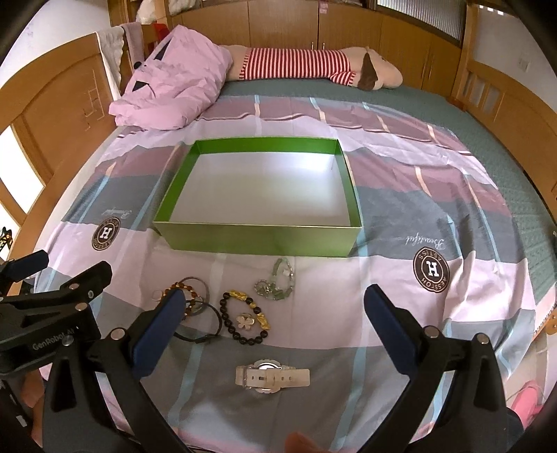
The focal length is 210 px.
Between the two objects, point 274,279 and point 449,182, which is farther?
point 449,182

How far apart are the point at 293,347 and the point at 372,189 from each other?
314mm

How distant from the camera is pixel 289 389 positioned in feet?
0.642

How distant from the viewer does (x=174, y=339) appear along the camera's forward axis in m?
0.231

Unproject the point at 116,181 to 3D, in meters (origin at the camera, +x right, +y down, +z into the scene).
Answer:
(-0.413, -0.119, 0.434)

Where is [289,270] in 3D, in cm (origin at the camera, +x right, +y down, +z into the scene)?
(1.9, 6.0, 29.2)

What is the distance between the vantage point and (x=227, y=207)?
36.2cm

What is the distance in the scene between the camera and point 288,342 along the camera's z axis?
0.764 feet

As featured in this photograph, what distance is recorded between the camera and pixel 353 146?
0.448m

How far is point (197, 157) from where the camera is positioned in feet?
1.286

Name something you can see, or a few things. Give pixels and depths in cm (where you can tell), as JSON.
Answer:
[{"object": "white watch", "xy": [272, 376], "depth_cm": 16.5}, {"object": "green stone bracelet", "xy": [279, 286]}, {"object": "black-and-gold bead bracelet", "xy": [244, 319]}, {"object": "striped plush toy", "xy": [313, 66], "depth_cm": 79.8}]

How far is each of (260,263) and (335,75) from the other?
973 millimetres

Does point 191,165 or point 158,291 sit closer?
point 158,291

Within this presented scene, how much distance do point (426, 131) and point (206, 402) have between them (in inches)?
34.99

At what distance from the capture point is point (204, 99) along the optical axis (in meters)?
0.606

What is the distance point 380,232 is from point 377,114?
1.658ft

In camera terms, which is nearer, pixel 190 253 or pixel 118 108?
pixel 190 253

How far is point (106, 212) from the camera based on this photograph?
0.370 metres
